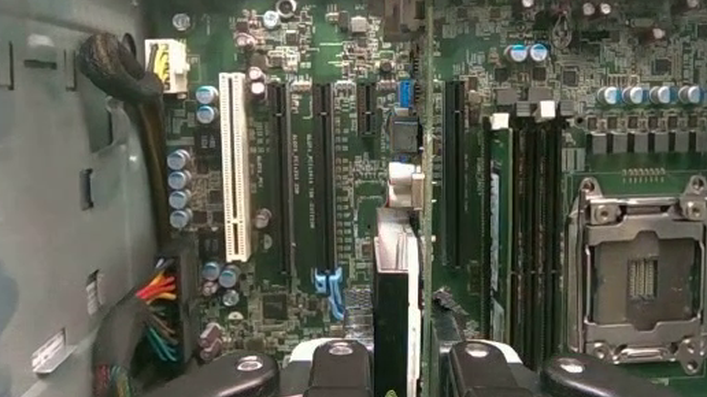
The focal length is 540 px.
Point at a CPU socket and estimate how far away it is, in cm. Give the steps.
Location: (641, 253)
Edge pixels: (641, 197), (641, 362)
Apparent size = 362 - 197 = 165 px
Real size ≈ 8.3 cm
Distance = focal length * real size / apparent size = 540 * 8.3 / 165 = 27.2 cm
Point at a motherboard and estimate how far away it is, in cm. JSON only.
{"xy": [596, 127], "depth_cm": 26.1}
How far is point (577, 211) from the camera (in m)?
0.26
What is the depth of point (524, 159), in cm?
25.8
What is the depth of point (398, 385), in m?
0.12
